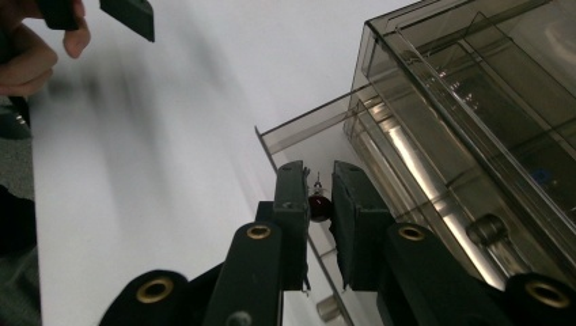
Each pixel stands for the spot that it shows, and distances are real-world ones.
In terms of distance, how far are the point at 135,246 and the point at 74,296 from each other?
0.162 feet

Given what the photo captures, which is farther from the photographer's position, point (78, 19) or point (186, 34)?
point (186, 34)

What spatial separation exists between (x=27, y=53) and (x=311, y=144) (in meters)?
0.221

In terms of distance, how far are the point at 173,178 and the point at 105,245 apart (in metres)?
0.067

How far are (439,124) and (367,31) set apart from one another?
0.188ft

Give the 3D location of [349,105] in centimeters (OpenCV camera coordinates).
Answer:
(3.9, -3.6, 18.3)

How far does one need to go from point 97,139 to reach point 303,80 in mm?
186

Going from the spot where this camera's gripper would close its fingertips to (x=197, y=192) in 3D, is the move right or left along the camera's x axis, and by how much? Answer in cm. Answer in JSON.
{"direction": "left", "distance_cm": 7.8}

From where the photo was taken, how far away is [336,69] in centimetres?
26.5

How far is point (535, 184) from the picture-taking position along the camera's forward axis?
10.3 cm

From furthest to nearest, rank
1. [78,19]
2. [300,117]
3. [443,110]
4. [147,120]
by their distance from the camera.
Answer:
1. [147,120]
2. [78,19]
3. [300,117]
4. [443,110]

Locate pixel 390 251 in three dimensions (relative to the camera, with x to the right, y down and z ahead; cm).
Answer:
(2.2, 1.9, 6.4)

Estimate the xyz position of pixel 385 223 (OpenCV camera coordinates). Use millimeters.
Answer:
(23, 14, 70)

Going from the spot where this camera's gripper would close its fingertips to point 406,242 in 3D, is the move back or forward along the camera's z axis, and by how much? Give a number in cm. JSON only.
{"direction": "back", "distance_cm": 4.8}

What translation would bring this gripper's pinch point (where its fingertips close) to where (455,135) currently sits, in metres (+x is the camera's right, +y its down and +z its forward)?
(0.059, -0.018, 0.005)

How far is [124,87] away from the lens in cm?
27.5

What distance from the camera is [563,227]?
9.7 cm

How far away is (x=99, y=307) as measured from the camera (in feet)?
0.646

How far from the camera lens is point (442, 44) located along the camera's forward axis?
16.9cm

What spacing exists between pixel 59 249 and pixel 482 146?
27.2 cm

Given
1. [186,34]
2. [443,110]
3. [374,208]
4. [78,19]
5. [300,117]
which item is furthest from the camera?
[186,34]

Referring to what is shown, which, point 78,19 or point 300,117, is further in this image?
point 78,19

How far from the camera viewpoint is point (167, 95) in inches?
10.52

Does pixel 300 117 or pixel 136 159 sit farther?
pixel 136 159

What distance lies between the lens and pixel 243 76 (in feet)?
0.884

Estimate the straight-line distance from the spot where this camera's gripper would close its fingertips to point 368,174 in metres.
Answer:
0.120

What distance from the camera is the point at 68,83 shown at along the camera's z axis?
11.08 inches
